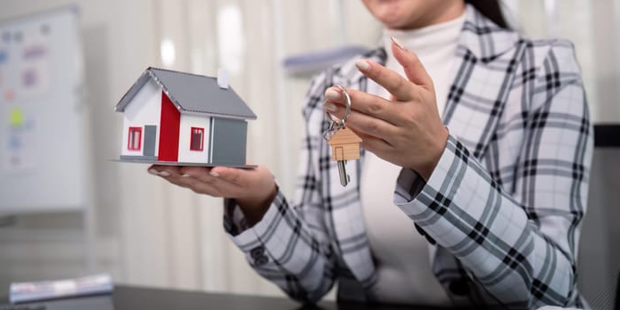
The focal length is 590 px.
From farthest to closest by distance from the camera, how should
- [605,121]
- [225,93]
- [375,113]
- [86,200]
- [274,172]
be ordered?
[86,200] → [274,172] → [605,121] → [225,93] → [375,113]

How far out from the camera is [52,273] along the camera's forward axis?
8.20 feet

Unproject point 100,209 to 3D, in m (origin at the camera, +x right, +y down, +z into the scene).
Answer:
(-0.84, 0.22, 2.35)

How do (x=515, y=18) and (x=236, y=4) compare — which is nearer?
(x=515, y=18)

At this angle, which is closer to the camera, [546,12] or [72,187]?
[546,12]

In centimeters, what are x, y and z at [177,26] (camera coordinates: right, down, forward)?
(-45, -43, 197)

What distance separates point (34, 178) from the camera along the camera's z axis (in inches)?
89.9

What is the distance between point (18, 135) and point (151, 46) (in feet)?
2.38

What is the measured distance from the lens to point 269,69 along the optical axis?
184cm

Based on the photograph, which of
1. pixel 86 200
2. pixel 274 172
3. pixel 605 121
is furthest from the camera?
pixel 86 200

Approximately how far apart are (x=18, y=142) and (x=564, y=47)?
208 cm

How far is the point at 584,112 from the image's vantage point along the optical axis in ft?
2.87

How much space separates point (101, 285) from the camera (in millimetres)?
1072

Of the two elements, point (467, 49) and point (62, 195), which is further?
point (62, 195)

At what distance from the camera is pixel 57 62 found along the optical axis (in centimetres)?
222

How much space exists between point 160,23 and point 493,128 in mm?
1426

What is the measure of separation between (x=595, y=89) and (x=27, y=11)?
2.30 meters

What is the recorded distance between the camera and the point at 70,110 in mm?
2199

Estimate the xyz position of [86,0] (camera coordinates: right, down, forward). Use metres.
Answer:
(-0.90, -0.62, 2.37)

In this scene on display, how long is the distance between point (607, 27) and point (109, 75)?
1.76 m

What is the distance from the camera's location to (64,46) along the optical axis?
2.19 meters

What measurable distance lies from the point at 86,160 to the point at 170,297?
4.56 ft

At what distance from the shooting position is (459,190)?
0.66 m
